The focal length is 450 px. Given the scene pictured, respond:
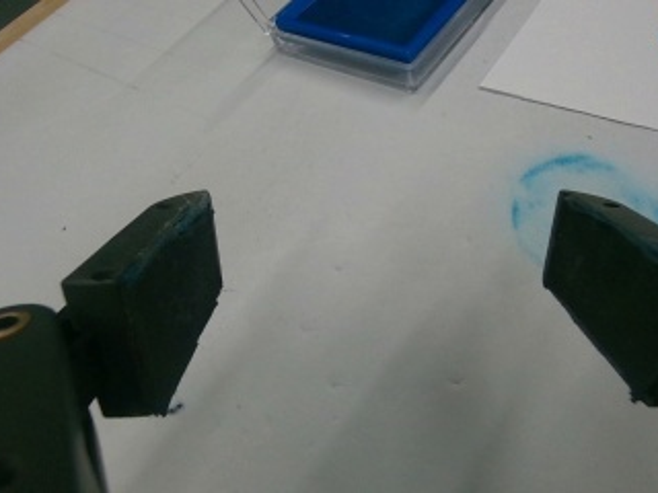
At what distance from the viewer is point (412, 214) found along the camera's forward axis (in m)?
0.158

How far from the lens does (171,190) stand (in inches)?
7.98

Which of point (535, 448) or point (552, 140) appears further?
point (552, 140)

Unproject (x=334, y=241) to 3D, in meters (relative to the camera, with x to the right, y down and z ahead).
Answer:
(0.002, -0.002, 0.163)

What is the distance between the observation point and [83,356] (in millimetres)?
71

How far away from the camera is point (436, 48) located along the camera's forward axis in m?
0.188

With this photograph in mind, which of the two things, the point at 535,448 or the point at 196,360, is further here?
the point at 196,360

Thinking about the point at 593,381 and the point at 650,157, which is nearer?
the point at 593,381

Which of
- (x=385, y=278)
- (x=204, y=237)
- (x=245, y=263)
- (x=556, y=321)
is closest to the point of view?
(x=204, y=237)

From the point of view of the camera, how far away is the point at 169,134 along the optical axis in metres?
0.225

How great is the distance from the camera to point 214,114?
22.3cm

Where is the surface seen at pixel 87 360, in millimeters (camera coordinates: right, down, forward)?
(-38, 18, 72)

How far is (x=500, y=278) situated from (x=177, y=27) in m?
0.251

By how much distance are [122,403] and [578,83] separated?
0.601ft

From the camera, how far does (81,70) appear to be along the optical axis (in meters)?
0.286

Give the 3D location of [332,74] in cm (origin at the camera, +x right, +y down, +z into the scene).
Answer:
(0.2, -8.2, 21.3)

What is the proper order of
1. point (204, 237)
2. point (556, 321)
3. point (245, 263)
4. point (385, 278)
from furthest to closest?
point (245, 263)
point (385, 278)
point (556, 321)
point (204, 237)

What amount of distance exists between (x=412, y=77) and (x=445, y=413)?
133mm

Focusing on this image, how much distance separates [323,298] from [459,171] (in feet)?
0.225

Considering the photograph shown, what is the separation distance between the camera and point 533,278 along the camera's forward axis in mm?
133

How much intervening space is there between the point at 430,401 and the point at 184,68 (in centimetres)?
22.2

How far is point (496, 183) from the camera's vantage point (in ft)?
0.507

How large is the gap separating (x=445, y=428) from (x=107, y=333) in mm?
89
